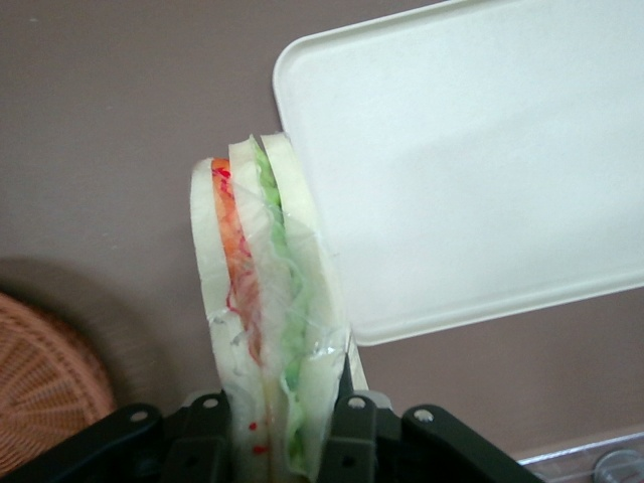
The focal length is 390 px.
> How far from the camera would you say point (330, 23) is?
31.9 cm
> I'm wondering how far point (595, 224) is from point (453, 117).
15.9 cm
> Could you work out the distance between point (579, 285) and point (330, 23)?
31.5 cm
> Give the depth of point (602, 223) relative to the camera.
34.1 cm
